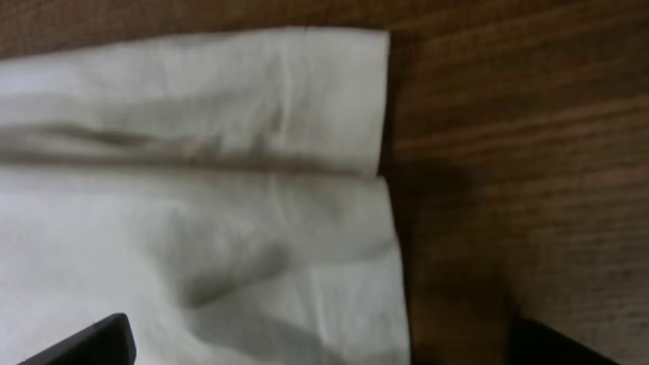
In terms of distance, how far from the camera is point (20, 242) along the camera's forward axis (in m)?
0.135

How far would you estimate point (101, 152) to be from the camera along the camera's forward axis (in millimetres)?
121

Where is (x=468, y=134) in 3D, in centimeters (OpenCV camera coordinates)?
(3.5, -1.2, 9.4)

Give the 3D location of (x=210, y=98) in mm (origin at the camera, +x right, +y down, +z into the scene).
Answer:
(-32, -24, 110)

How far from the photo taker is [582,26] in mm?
86

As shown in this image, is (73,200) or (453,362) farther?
(73,200)

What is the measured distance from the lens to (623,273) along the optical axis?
0.293 feet

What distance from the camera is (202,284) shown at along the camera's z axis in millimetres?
114

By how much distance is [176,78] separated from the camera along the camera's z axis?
0.112 metres

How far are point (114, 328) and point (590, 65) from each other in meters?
0.121

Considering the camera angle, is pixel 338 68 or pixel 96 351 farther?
pixel 338 68

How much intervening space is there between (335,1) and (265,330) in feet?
0.302

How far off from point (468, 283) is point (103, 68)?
0.399ft

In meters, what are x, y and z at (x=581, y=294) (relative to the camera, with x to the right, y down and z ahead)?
(0.062, 0.027, 0.092)

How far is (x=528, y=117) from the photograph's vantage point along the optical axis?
91 millimetres

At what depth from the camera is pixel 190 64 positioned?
0.363 feet

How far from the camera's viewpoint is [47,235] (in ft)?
0.430

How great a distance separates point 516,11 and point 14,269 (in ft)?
0.577

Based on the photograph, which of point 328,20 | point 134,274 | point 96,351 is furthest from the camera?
point 134,274

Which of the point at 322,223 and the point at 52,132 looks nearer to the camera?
the point at 322,223

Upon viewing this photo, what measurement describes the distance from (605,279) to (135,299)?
132 millimetres

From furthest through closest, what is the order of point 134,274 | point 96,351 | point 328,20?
point 134,274 > point 328,20 > point 96,351

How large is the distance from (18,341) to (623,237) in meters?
0.195
